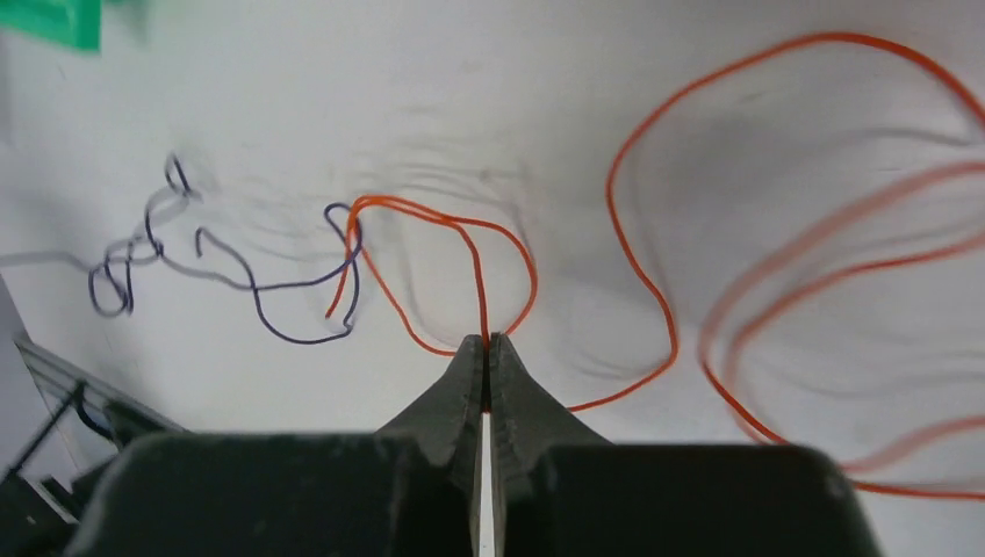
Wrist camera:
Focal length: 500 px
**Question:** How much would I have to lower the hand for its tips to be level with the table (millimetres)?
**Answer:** 45 mm

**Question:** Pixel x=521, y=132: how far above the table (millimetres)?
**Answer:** 0 mm

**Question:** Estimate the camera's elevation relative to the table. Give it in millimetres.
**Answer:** 156 mm

